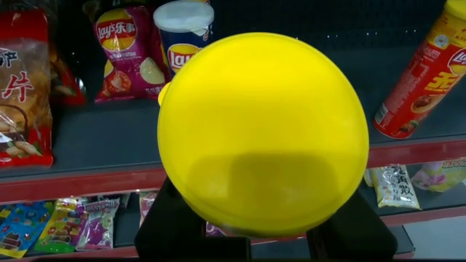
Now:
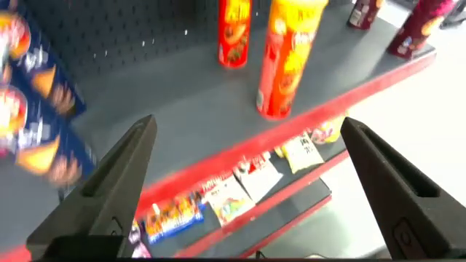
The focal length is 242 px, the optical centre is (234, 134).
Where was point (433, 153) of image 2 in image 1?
out of view
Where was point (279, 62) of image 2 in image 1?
[423, 77]
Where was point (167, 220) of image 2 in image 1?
hidden
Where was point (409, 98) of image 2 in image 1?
out of view
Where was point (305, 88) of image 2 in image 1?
[437, 115]
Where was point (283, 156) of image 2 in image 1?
[372, 185]
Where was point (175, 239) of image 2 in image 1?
hidden
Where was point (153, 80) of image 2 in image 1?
hidden
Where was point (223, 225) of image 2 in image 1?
hidden
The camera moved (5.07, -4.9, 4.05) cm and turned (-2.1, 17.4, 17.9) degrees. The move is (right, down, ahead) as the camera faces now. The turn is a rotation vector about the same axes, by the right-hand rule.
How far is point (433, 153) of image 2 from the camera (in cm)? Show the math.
In image 1: out of view, so can't triangulate
Depth by eye ≈ 165.1 cm
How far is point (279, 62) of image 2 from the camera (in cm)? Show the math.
In image 1: (423, 77)
Lens distortion: small
Without the rotation = (423, 77) rotated by (2.1, -17.4, -17.9) degrees = (305, 39)
Parallax in x = 305 - 279 = 26 px
Pixels from centre = 305 - 234 = 71 px
Depth = (focal length · move right - pixels from centre · move ahead) / parallax = (242 · 5.07 - 71 · 4.05) / 26 = (1226.94 - 287.55) / 26 = 939.39 / 26 = 36.1 cm
